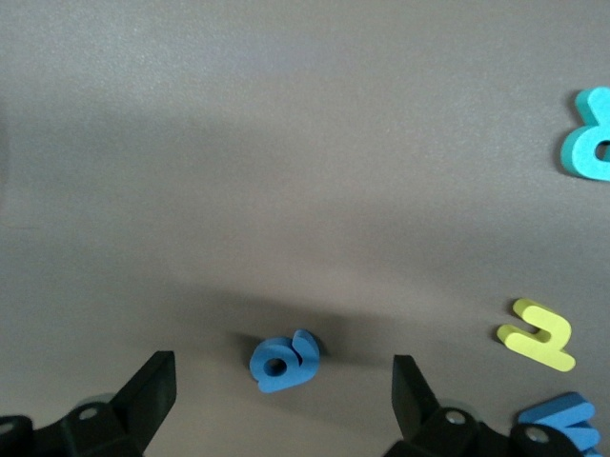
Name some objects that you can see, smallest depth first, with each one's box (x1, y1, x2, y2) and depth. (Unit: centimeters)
blue foam number: [561, 87, 610, 181]; 14.3 cm
blue foam number: [518, 392, 600, 457]; 17.1 cm
blue foam number: [250, 329, 320, 393]; 18.0 cm

